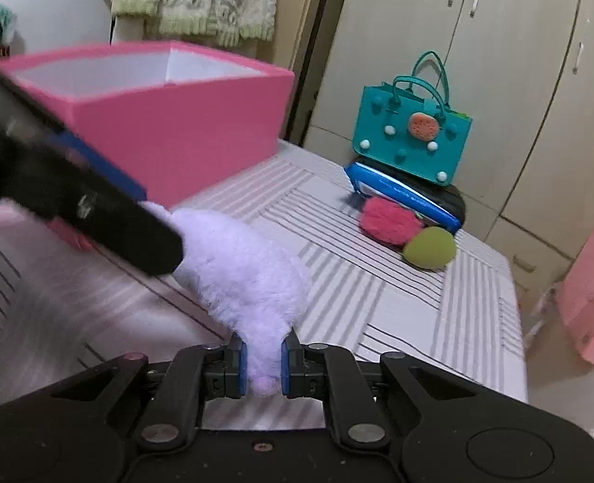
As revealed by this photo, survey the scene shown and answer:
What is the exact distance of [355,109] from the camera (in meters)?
1.06

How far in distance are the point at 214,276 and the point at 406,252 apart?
231 millimetres

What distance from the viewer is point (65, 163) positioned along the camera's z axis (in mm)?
67

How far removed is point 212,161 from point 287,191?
0.303ft

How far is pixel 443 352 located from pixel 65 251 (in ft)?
0.94

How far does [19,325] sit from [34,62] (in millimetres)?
280

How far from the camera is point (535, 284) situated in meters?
1.04

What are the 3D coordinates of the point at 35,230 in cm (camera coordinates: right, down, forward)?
(-19.7, -1.0, 21.1)

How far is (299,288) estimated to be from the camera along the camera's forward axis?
0.14 metres

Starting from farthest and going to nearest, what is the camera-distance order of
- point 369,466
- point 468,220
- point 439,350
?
point 468,220
point 439,350
point 369,466

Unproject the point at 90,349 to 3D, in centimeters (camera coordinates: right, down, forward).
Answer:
(-11.0, 5.8, 15.9)

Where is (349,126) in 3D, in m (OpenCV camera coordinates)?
(0.175, -0.376, 1.099)

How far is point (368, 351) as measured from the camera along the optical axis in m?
0.22

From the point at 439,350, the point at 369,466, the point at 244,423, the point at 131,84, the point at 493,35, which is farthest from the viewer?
the point at 493,35

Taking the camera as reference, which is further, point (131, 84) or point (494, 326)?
point (131, 84)

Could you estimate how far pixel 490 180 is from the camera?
0.98 m

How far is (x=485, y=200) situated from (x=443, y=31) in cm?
54.4

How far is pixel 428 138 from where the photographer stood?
2.745 feet

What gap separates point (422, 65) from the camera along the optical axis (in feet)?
2.99

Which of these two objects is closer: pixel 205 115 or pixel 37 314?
pixel 37 314

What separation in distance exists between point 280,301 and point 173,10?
101.1 cm

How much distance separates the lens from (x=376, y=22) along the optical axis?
90.2 centimetres

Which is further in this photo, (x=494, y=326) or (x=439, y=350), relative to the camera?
(x=494, y=326)
